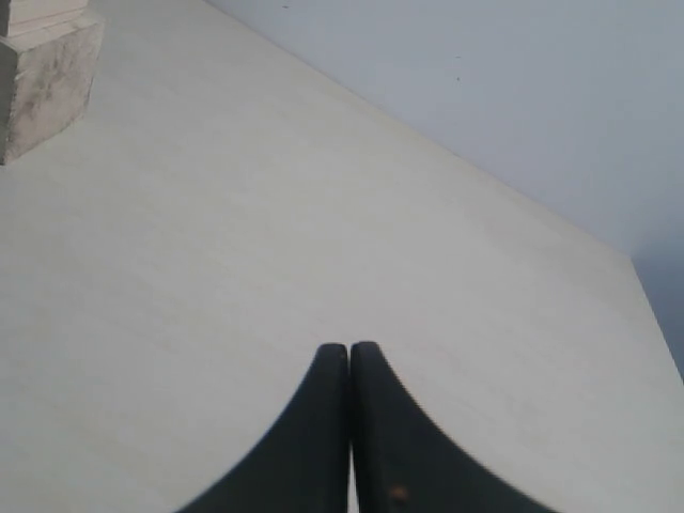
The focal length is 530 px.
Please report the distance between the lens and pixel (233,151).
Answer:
17.2 in
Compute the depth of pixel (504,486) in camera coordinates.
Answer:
2.6 in
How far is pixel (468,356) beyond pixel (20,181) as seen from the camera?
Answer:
3.7 in
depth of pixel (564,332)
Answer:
19.6 in
